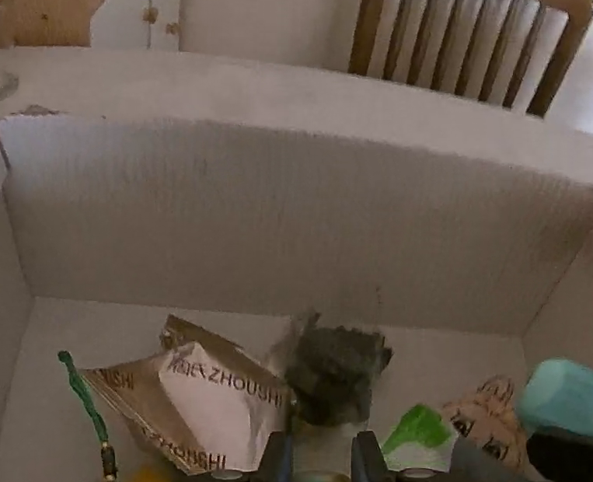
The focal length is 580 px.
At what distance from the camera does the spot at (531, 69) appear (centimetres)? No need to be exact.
106 cm.

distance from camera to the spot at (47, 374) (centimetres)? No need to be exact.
25 cm.

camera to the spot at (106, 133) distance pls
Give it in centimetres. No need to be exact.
22 cm.

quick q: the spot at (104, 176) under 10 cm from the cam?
No.

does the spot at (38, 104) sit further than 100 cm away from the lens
No.

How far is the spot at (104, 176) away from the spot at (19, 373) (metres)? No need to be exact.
0.10 m.

